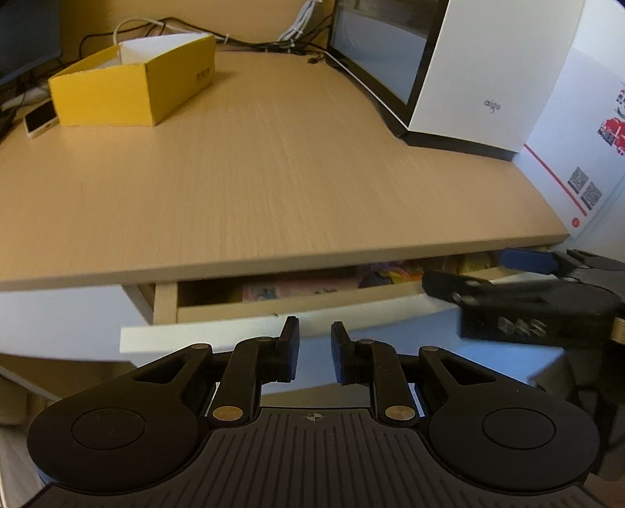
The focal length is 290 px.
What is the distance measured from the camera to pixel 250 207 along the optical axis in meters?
0.202

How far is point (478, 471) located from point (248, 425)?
50 mm

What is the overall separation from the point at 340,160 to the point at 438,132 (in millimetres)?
133

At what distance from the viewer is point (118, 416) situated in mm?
50

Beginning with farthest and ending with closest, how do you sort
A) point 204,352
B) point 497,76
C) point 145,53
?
1. point 145,53
2. point 497,76
3. point 204,352

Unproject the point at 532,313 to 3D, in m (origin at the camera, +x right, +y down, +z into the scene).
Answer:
(0.095, 0.024, 0.099)

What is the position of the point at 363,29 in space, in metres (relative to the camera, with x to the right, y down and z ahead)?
(0.075, -0.340, 0.330)

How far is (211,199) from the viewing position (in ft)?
0.664

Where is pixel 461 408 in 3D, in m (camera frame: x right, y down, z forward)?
(0.036, 0.036, 0.058)

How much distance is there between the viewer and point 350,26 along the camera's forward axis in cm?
37.1

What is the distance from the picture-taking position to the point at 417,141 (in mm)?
295

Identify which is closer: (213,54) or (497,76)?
(497,76)

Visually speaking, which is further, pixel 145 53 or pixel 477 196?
pixel 145 53

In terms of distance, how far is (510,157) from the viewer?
33.6 centimetres

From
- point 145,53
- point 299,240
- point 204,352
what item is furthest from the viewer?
point 145,53

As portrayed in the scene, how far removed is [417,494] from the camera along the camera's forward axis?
3.7 cm

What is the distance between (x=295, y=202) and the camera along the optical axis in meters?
0.212

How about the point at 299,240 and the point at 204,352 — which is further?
the point at 299,240

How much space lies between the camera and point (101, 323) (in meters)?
0.195

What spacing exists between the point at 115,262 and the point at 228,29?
1.919 feet

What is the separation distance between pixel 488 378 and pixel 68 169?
0.351 m

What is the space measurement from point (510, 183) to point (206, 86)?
432 millimetres

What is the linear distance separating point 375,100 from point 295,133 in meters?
0.181
